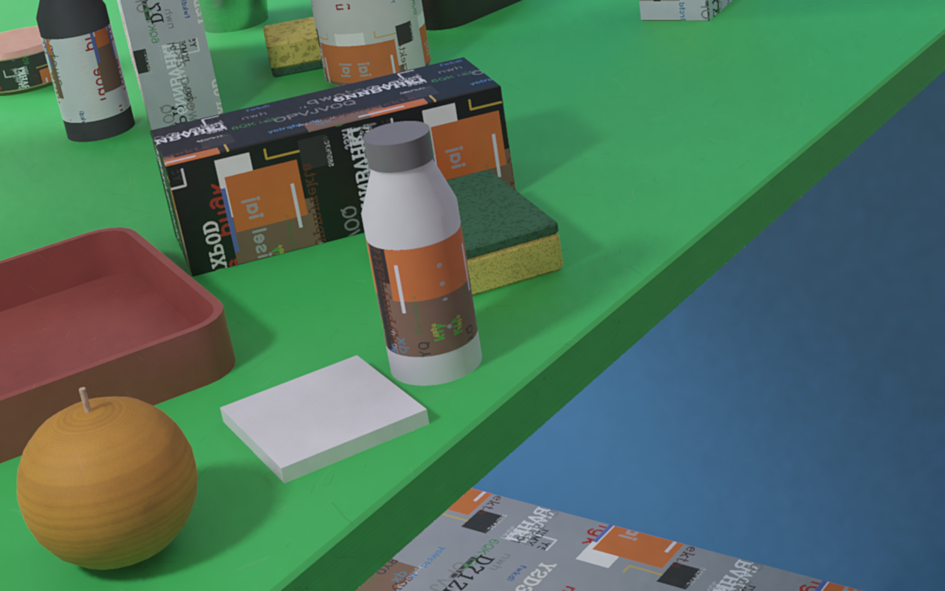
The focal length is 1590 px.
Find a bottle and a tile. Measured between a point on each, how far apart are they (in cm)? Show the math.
Bottle: pixel (418, 258), depth ≈ 71.0 cm
Tile: pixel (322, 417), depth ≈ 70.8 cm
Difference in the image plane ≈ 8.2 cm
Depth difference = 71.0 - 70.8 = 0.2 cm
Distance = √(difference in the image plane² + depth difference²) = √(8.2² + 0.2²) = 8.2 cm
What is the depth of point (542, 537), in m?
2.08
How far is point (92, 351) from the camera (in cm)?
81.7
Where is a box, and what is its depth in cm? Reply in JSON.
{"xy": [316, 160], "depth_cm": 89.1}
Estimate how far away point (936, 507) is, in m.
1.77
